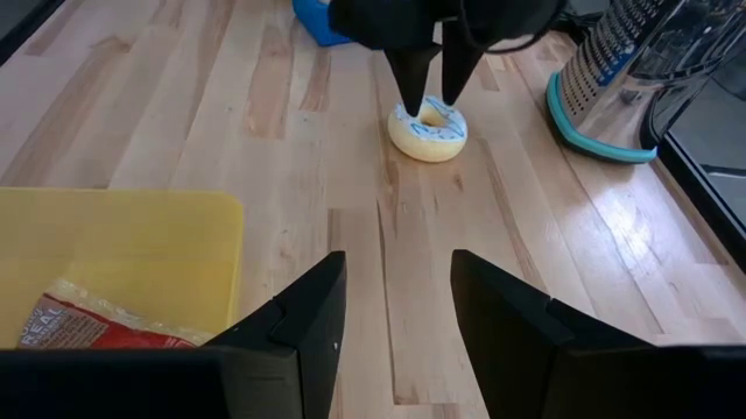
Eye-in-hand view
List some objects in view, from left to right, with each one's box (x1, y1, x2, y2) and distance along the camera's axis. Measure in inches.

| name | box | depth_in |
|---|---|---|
| yellow plastic bin | [0, 189, 242, 348] | 10.8 |
| red snack packet | [17, 279, 211, 349] | 8.3 |
| blue plastic object | [547, 73, 657, 164] | 16.7 |
| metal box grater | [548, 0, 685, 163] | 16.1 |

